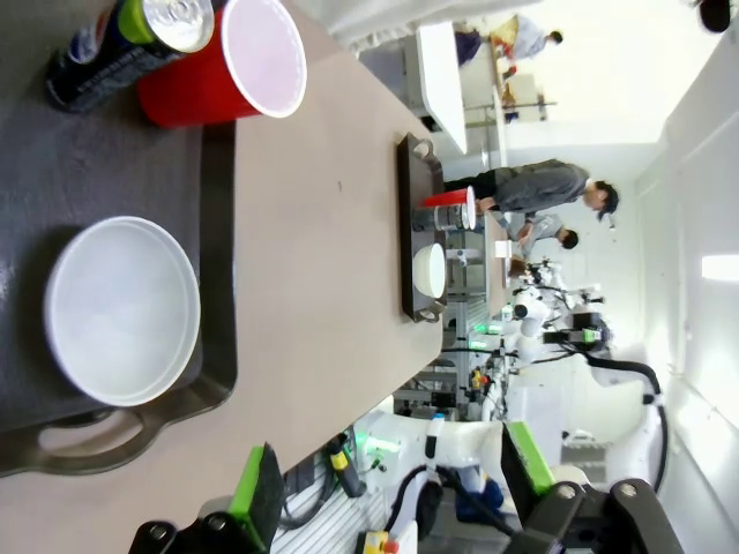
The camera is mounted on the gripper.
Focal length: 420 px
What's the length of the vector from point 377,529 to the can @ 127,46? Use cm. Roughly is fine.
121 cm
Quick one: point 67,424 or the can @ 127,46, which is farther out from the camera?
point 67,424
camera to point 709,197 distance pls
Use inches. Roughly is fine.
96 in
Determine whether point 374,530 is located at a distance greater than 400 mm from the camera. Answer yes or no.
yes
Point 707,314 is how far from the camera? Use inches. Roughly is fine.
97 in
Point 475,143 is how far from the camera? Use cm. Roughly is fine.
389 cm
